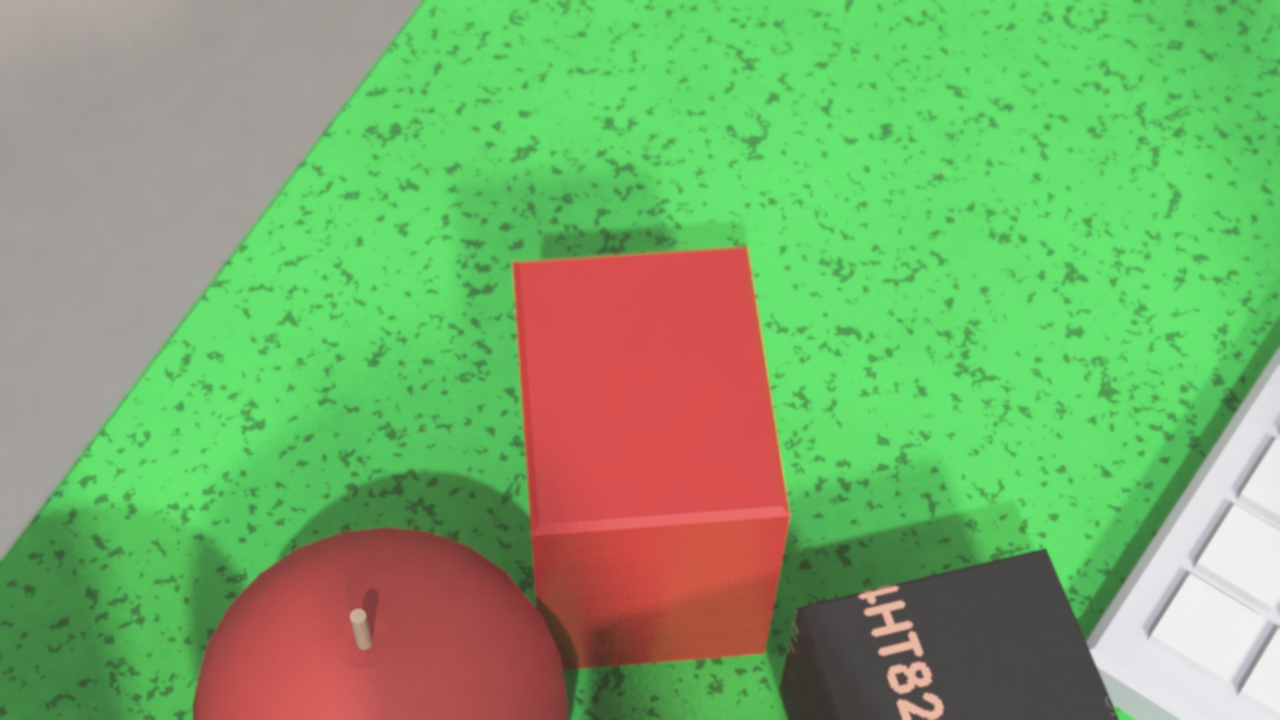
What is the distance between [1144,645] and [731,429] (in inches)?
3.78

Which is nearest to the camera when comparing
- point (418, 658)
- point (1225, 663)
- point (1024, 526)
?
point (418, 658)

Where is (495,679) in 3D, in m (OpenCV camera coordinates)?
(-0.024, 0.053, 0.311)

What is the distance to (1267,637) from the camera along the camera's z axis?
1.185 ft

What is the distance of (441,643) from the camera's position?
12.16 inches

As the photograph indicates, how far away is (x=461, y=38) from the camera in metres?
0.458

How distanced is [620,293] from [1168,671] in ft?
0.416

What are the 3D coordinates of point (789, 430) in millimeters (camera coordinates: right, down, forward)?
(32, 15, 400)

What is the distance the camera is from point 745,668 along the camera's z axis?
37.1 cm

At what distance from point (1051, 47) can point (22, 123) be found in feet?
4.152

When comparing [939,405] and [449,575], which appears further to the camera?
[939,405]

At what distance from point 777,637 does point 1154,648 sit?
0.073 metres

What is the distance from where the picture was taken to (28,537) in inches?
15.08

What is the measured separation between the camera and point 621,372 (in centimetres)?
33.5

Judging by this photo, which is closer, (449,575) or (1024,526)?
(449,575)

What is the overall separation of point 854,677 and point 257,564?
0.128 metres

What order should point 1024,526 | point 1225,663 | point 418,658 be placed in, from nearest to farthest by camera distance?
point 418,658, point 1225,663, point 1024,526

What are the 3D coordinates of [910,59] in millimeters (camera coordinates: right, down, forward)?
(66, -73, 457)

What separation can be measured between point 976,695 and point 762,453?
0.056 m

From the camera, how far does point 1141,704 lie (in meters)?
0.359

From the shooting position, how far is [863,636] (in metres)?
0.332

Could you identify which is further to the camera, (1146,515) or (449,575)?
(1146,515)

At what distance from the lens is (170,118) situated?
156.6cm
